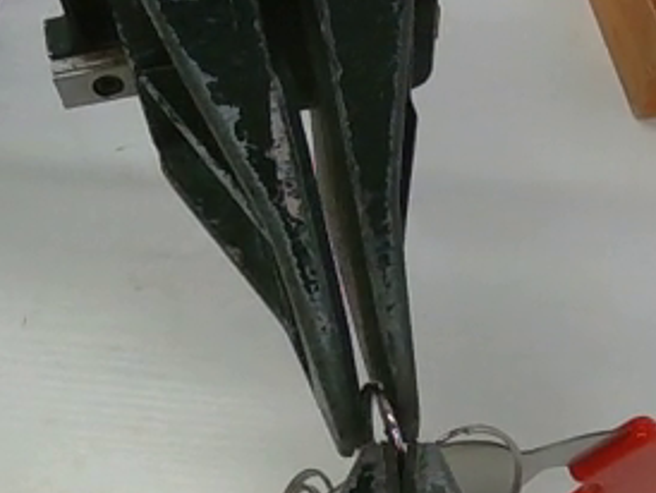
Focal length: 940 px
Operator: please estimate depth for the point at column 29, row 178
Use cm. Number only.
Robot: 41.3
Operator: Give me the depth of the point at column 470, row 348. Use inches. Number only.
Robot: 14.0
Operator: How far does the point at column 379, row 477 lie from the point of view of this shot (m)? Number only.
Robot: 0.121
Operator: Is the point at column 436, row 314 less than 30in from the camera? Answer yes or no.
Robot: yes
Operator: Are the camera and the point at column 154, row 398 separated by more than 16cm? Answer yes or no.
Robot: yes
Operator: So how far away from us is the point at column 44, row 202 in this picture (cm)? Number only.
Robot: 40.4
